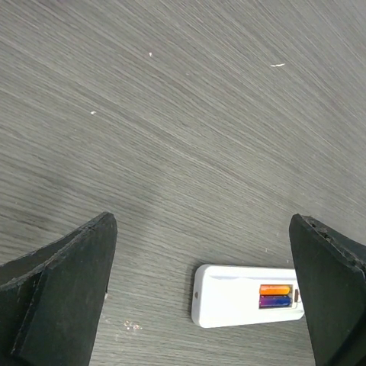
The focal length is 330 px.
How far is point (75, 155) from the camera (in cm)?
22.6
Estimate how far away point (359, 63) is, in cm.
48.3
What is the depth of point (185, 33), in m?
0.293
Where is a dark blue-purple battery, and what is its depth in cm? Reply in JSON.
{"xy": [275, 301], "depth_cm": 30.3}
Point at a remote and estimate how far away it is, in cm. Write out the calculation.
Position in the image: (246, 296)
Edges: (247, 266), (247, 324)
Span in pixels = 324 - 266 = 58 px
Actual span: about 4.8 cm
Distance = focal length * actual span / span in pixels = 330 * 4.8 / 58 = 27.3 cm
